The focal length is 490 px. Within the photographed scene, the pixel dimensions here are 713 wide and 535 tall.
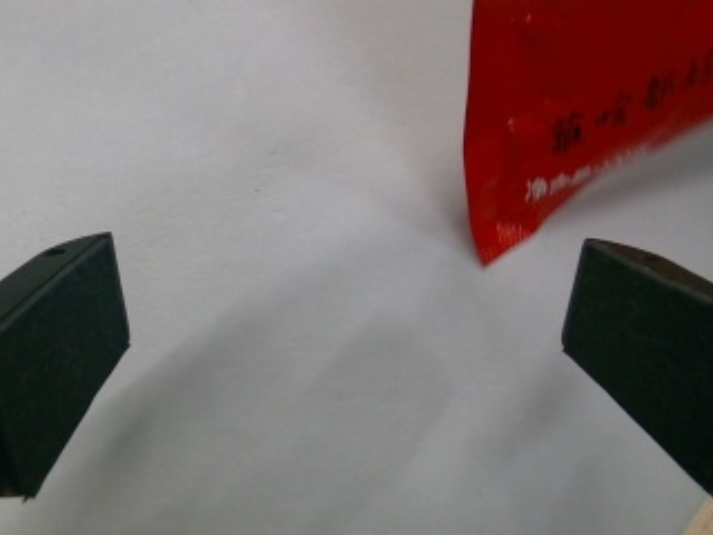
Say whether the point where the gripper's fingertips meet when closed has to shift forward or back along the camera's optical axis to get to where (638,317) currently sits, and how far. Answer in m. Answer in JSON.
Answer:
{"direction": "back", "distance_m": 0.036}

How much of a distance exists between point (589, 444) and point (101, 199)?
0.480 ft

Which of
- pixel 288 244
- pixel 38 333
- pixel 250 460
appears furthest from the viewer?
pixel 288 244

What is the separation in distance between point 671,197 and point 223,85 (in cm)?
15.1

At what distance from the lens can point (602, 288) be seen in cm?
8.1

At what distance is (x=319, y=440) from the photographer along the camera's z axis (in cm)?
11.5

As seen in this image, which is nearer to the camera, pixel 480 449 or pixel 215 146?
pixel 480 449

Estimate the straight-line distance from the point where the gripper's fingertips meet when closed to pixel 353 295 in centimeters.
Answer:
2.2

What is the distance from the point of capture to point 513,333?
0.135 metres

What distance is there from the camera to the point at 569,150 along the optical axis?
12.7cm

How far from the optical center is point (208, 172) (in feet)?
0.472

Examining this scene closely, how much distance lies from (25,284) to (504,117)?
107 millimetres

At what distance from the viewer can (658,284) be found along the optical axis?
0.072 meters

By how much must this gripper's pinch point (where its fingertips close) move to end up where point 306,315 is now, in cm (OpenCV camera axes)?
(-1.3, 1.1, 1.7)

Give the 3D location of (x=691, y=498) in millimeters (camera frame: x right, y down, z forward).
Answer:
(78, 54, 121)

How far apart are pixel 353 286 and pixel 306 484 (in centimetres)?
5.2

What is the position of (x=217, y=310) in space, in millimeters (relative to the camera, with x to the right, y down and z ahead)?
(-37, 11, 125)

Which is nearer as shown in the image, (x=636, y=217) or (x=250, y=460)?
(x=250, y=460)

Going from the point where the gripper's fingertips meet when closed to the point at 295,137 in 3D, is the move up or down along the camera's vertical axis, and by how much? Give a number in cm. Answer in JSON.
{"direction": "up", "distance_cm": 4.4}

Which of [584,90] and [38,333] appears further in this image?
[584,90]

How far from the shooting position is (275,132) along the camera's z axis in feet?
0.505

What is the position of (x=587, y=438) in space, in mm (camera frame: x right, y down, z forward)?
(57, 42, 125)

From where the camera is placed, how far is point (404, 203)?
149 mm

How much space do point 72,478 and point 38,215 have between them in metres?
0.073

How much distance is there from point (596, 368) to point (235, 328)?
8.2 centimetres

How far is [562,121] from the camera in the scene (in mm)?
121

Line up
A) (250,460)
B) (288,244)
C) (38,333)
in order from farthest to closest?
(288,244)
(250,460)
(38,333)
